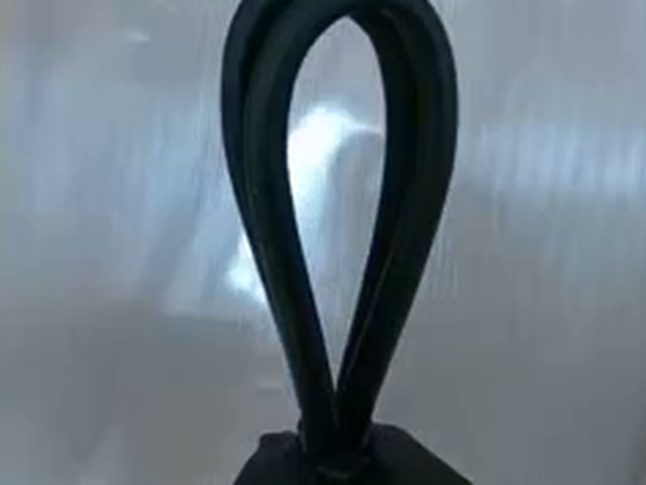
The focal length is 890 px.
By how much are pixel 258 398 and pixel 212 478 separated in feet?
0.05

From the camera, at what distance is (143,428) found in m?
0.15

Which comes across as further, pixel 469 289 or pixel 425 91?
pixel 469 289

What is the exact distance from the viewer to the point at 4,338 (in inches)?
5.95

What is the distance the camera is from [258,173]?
0.09 meters

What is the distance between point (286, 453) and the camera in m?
0.10

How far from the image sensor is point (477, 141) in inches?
5.73

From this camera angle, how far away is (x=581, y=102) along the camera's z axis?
144mm

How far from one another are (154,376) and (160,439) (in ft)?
0.04

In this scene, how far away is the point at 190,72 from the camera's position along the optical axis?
14.9 cm

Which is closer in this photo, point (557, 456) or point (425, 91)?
point (425, 91)

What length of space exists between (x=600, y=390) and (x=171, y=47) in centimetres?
8.9

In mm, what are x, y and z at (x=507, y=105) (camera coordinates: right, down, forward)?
(29, -21, 145)

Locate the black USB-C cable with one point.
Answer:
(338, 143)

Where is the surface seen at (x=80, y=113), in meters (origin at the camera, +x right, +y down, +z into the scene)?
(-0.042, -0.022, 0.151)

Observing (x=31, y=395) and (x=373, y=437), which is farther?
(x=31, y=395)

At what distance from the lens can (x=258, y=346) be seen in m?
0.15

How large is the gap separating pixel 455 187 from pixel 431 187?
0.166 feet
